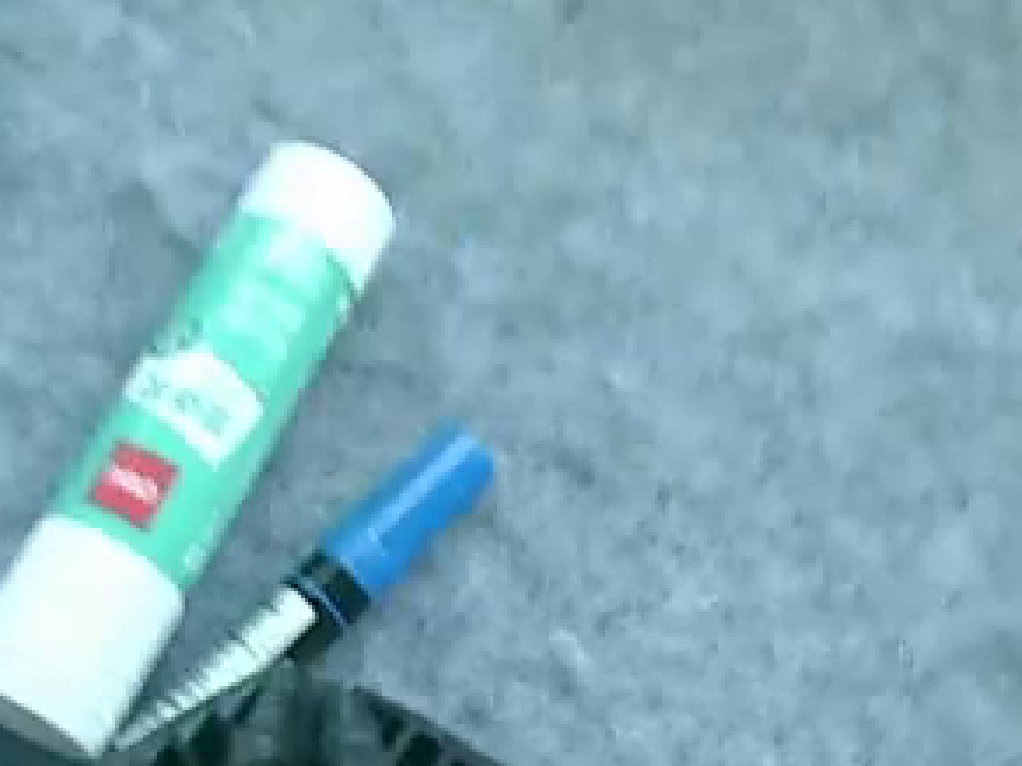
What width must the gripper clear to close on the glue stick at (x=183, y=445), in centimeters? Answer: Approx. 2.0 centimetres.
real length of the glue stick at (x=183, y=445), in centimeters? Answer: Approx. 8.2 centimetres.
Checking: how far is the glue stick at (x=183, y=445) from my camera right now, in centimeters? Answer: Approx. 18.4 centimetres.
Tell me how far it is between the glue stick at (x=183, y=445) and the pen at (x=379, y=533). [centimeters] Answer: Approx. 2.7 centimetres.
